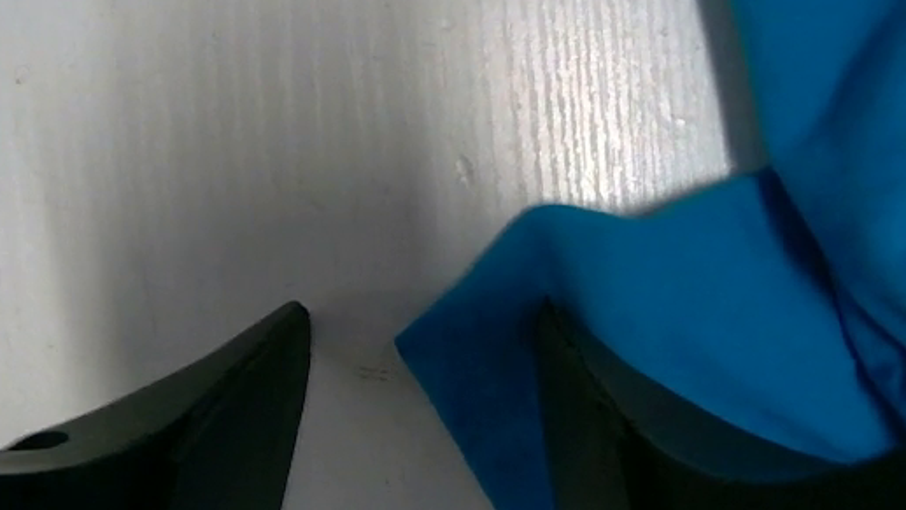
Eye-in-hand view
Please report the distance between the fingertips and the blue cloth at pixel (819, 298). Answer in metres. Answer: about 0.084 m
